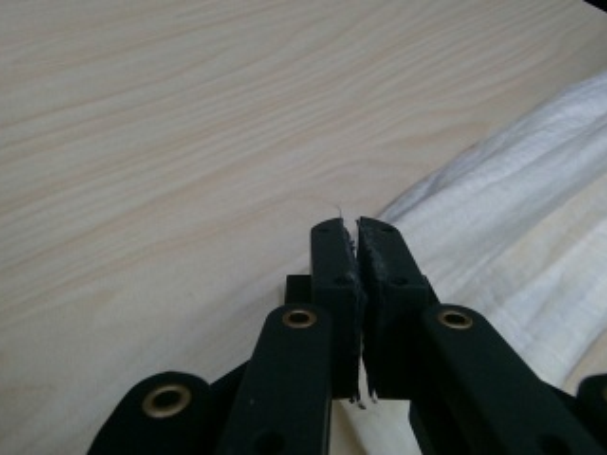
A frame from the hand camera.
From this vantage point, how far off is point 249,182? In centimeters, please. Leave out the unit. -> 19.6
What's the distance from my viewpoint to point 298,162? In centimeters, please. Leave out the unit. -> 20.6
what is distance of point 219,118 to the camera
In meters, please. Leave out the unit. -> 0.219
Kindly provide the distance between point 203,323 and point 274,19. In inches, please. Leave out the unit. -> 8.6
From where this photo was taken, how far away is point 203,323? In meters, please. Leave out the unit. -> 0.154
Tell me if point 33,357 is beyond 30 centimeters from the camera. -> no
